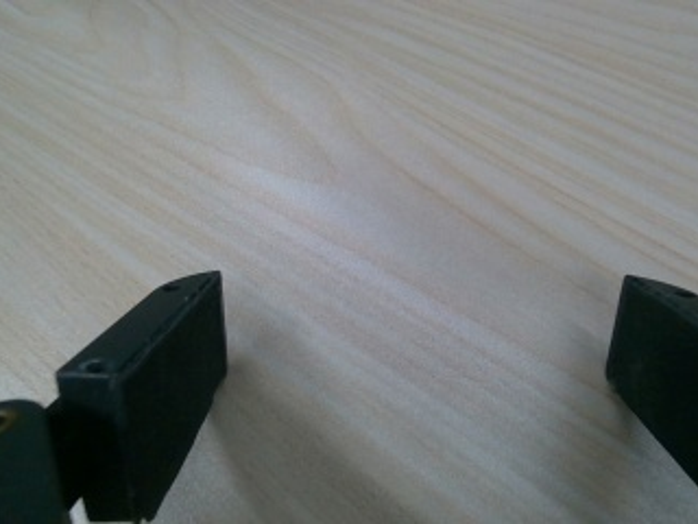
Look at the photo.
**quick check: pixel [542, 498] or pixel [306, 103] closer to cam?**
Pixel [542, 498].

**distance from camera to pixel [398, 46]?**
15.2 cm.

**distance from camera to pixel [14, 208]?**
12.6 cm.

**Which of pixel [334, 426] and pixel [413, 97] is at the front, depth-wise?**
Pixel [334, 426].

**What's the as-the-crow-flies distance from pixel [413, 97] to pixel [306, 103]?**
3.2 cm.

